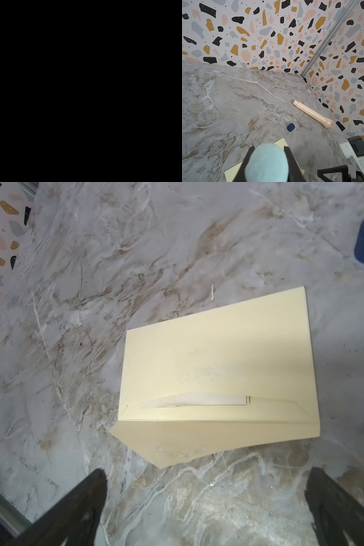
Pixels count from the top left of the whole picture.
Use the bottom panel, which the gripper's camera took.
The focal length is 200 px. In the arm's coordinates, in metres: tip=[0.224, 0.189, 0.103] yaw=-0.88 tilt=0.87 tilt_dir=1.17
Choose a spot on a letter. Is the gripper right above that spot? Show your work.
Letter: at (194, 401)
Where the gripper would land: (257, 454)
Offset right in the picture: about -0.060 m
Offset up in the picture: about 0.044 m
Picture right, in the arm's axes = (cos(yaw), sin(yaw)) = (cos(-0.88), sin(-0.88)) = (0.637, -0.771)
Picture up, in the arm's axes = (-sin(yaw), cos(yaw)) = (0.771, 0.637)
Move = offset right * picture right + offset up * picture up = -0.060 * (0.637, -0.771) + 0.044 * (0.771, 0.637) = (-0.004, 0.074) m
Goal = tip + move = (0.224, 0.189) + (-0.004, 0.074) = (0.220, 0.263) m
Distance to move = sqrt((-0.004)^2 + 0.074^2) = 0.074 m
Lined up (within 0.02 m)? 0.074 >= 0.02, so no
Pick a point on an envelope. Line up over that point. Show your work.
Envelope: at (216, 358)
Where the gripper would land: (257, 454)
Offset right in the picture: about -0.033 m
Offset up in the picture: about 0.082 m
Picture right, in the arm's axes = (cos(yaw), sin(yaw)) = (cos(-0.88), sin(-0.88)) = (0.637, -0.771)
Picture up, in the arm's axes = (-sin(yaw), cos(yaw)) = (0.771, 0.637)
Move = offset right * picture right + offset up * picture up = -0.033 * (0.637, -0.771) + 0.082 * (0.771, 0.637) = (0.042, 0.078) m
Goal = tip + move = (0.224, 0.189) + (0.042, 0.078) = (0.266, 0.267) m
Distance to move = sqrt(0.042^2 + 0.078^2) = 0.089 m
Lined up to begin with (within 0.02 m)? 0.089 >= 0.02, so no
